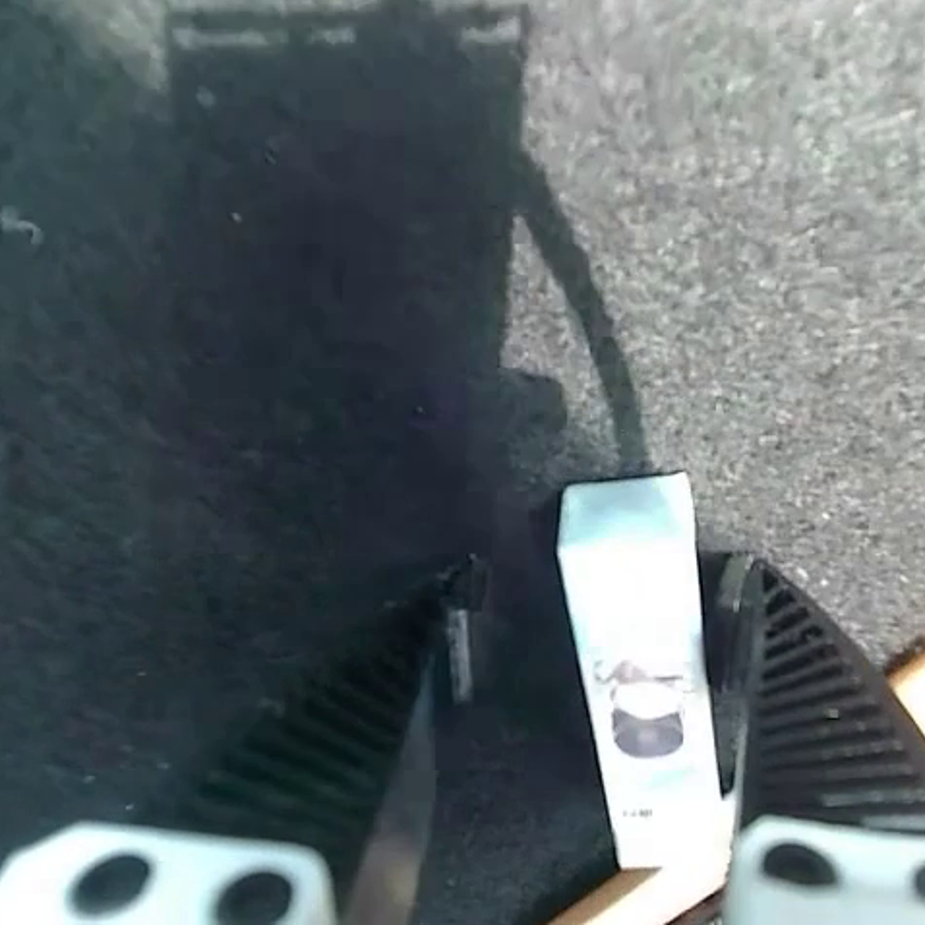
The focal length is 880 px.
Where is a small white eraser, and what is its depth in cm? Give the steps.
Pixel: (629, 567)
Edges: (583, 677), (702, 666)
Span in pixels = √((702 − 583)² + (677 − 666)²) = 120 px
Real span ≈ 1.7 cm
Depth = focal length × real span / span in pixels = 880 × 1.7 / 120 = 12.5 cm
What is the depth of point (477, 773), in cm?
15.5
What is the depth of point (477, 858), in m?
0.164
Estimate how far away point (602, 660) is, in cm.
12.7
